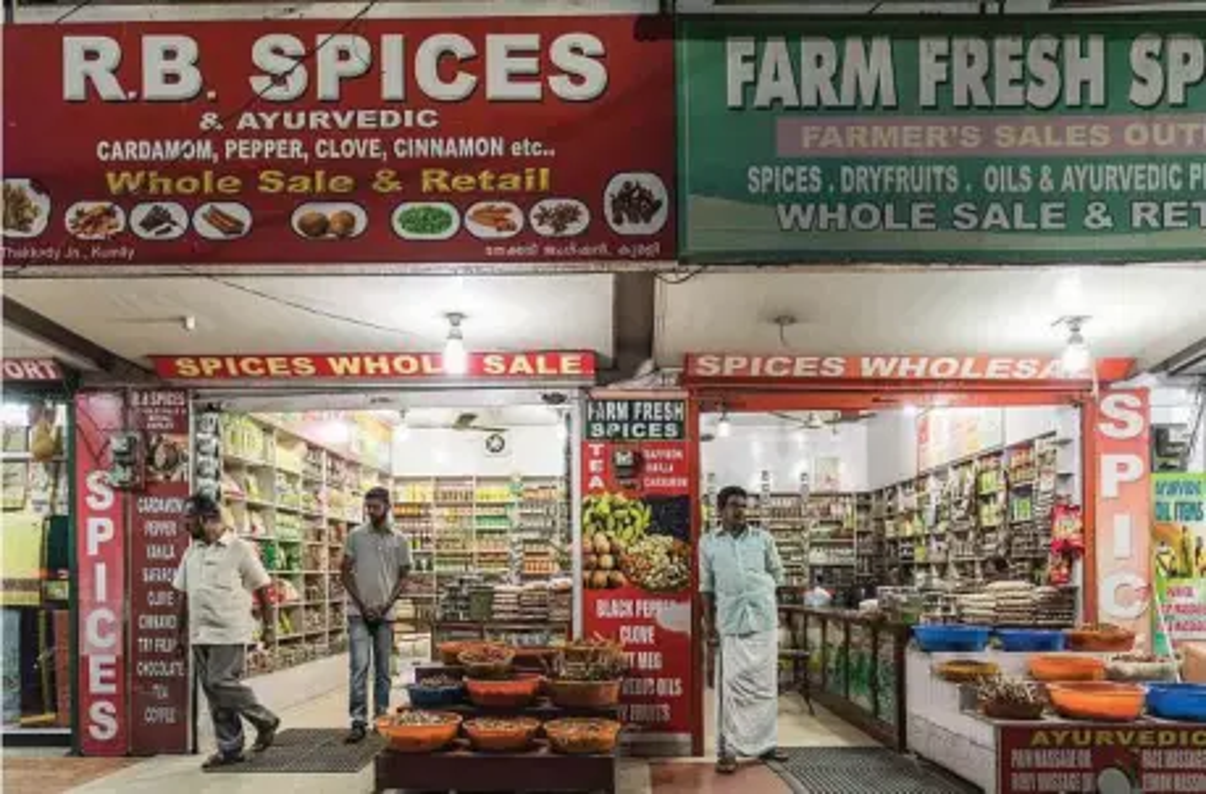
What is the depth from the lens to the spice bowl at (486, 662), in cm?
739.5
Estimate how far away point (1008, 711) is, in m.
6.113
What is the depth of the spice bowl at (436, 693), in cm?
705.1
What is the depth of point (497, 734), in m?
6.404
